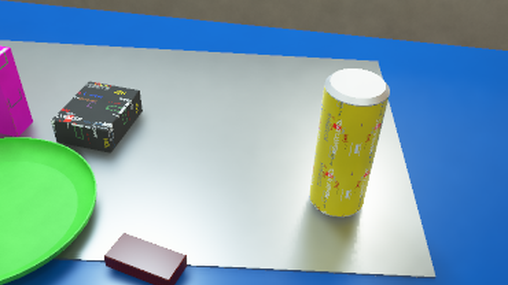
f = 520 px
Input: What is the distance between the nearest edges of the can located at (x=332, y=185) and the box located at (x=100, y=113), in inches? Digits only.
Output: 8.4
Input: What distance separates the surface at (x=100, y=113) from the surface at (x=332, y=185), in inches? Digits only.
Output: 10.2
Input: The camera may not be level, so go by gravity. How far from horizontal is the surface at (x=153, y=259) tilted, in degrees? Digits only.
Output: 0
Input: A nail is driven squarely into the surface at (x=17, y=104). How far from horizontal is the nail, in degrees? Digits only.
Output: 0
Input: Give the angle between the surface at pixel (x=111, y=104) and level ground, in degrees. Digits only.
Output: 0
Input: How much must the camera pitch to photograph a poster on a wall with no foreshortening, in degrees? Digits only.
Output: 38
